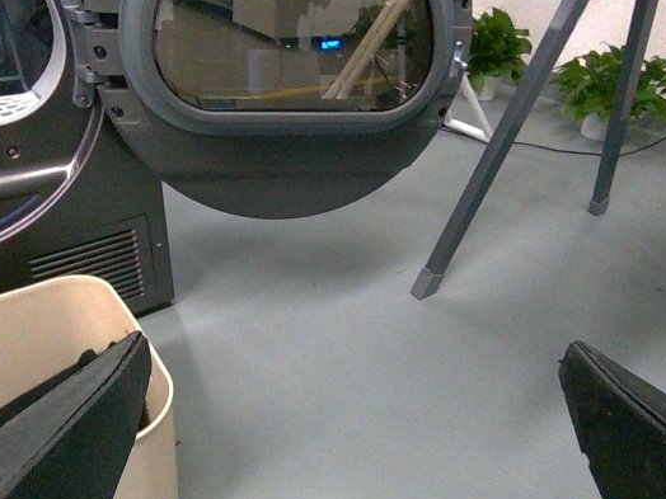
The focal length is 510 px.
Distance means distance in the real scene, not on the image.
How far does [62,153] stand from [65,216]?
0.303 ft

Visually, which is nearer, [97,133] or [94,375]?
[94,375]

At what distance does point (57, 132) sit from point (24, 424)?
68.8 centimetres

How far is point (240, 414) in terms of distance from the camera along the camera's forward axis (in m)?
0.720

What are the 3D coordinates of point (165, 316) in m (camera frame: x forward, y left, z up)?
(0.887, 0.298, -0.120)

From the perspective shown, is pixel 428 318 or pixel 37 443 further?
pixel 428 318

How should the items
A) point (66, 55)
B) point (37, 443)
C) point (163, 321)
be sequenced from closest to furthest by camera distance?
1. point (37, 443)
2. point (66, 55)
3. point (163, 321)

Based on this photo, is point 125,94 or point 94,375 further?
point 125,94

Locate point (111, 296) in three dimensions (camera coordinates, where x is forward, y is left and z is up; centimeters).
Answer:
(59.6, 26.8, -5.7)

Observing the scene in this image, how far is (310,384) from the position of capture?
790 millimetres

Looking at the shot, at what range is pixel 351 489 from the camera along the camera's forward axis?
63.6 cm

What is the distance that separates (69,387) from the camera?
7.7 cm

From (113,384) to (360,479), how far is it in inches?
25.03

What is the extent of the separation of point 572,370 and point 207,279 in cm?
93.7

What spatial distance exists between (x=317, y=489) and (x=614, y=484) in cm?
60.7

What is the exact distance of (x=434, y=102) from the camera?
0.770 metres

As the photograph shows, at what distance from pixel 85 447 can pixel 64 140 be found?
2.269 feet

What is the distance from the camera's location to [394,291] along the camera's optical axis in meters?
1.016

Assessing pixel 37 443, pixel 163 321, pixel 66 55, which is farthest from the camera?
pixel 163 321

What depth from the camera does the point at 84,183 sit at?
69.7cm

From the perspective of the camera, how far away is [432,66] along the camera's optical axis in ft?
2.389

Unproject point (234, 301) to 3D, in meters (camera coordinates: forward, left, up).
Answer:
(0.940, 0.185, -0.098)

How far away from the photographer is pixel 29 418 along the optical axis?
0.231ft
